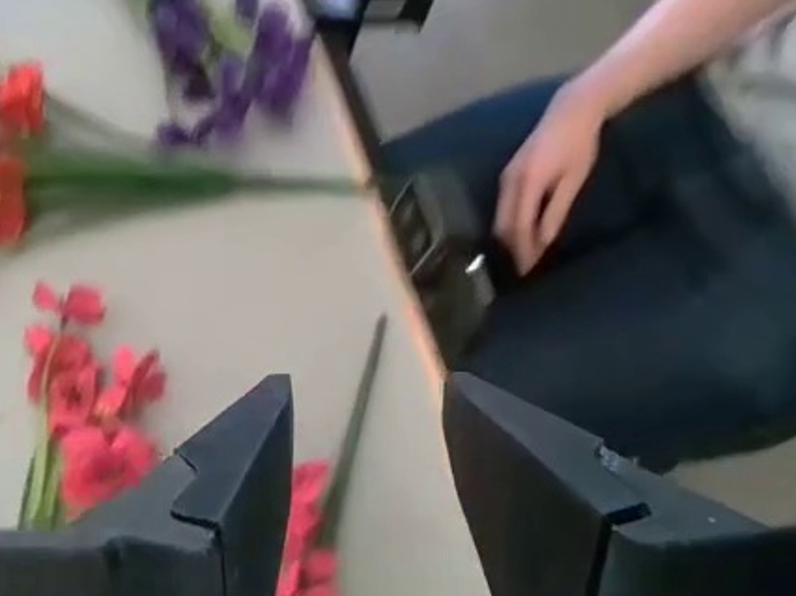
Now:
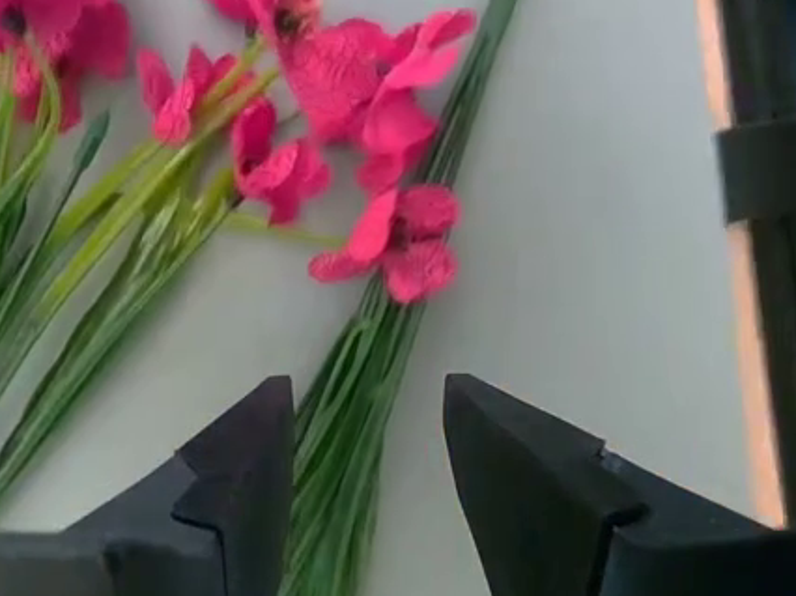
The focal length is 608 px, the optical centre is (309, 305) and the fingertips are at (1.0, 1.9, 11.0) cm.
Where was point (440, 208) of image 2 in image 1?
[325, 566]
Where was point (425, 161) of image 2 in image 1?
[316, 538]
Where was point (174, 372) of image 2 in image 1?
out of view
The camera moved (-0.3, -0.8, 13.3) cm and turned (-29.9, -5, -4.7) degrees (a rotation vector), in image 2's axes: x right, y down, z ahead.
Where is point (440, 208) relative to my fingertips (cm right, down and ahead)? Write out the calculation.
Same point in image 1: (325, 566)
Lens distortion: small
With the camera's turn undone = (325, 566) rotated by (29.9, 5, 4.7) degrees = (369, 237)
Parallax in x = 369 − 440 = -71 px
Pixels from centre = 369 − 309 = 60 px
Depth = (focal length × move right − pixels from centre × move ahead) / parallax = (608 × (-0.3) − 60 × 13.3) / (-71) = (-182.4 − 798) / (-71) = -980.4 / (-71) = 13.8 cm
Right of the camera = (x − centre x) × depth / focal length = (440 − 309) × 13.8 / 608 = 3.0 cm
Down from the camera = (y − centre y) × depth / focal length = (208 − 305) × 13.8 / 608 = -2.2 cm
Offset = (right, down, depth) − fingertips = (3.0, -2.2, 13.8) − (1.0, 1.9, 11.0) = (2.0, -4.1, 2.8) cm
If I closed now, would that point be between the fingertips? no
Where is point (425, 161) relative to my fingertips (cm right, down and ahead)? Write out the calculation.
Same point in image 1: (316, 538)
Lens distortion: small
With the camera's turn undone = (316, 538) rotated by (29.9, 5, 4.7) degrees = (363, 212)
Parallax in x = 363 − 425 = -62 px
Pixels from centre = 363 − 309 = 54 px
Depth = (focal length × move right − pixels from centre × move ahead) / parallax = (608 × (-0.3) − 54 × 13.3) / (-62) = (-182.4 − 718.2) / (-62) = -900.6 / (-62) = 14.5 cm
Right of the camera = (x − centre x) × depth / focal length = (425 − 309) × 14.5 / 608 = 2.8 cm
Down from the camera = (y − centre y) × depth / focal length = (161 − 305) × 14.5 / 608 = -3.4 cm
Offset = (right, down, depth) − fingertips = (2.8, -3.4, 14.5) − (1.0, 1.9, 11.0) = (1.8, -5.3, 3.5) cm
If I closed now, would that point be between the fingertips? no
